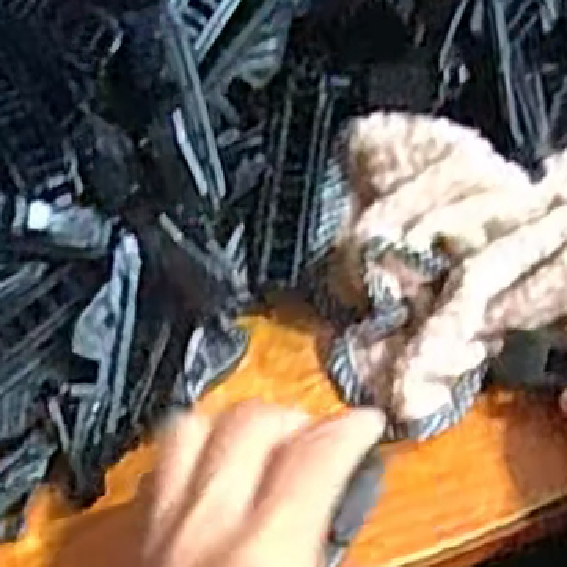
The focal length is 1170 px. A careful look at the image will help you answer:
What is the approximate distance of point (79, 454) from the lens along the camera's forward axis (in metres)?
0.35

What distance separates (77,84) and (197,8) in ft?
0.16

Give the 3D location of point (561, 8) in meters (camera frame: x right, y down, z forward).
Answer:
(0.095, -0.094, 0.417)

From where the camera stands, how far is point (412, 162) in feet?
1.26

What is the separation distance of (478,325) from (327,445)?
0.271 ft

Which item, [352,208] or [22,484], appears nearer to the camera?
[22,484]

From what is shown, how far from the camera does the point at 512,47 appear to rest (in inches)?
15.55

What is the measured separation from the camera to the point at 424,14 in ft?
1.36

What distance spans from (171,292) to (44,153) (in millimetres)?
61

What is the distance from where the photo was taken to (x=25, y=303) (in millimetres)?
374

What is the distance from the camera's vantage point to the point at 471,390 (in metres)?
0.38

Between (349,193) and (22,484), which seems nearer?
(22,484)

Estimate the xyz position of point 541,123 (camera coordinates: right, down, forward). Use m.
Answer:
(0.082, -0.051, 0.385)

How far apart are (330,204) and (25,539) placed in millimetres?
149

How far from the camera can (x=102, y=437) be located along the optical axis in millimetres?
356

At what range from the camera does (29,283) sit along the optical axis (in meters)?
0.38

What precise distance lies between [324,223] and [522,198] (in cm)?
6.4

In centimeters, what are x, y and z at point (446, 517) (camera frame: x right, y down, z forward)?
(5.1, 7.3, 36.3)

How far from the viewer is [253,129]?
1.299ft

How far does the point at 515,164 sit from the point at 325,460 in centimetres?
12.9
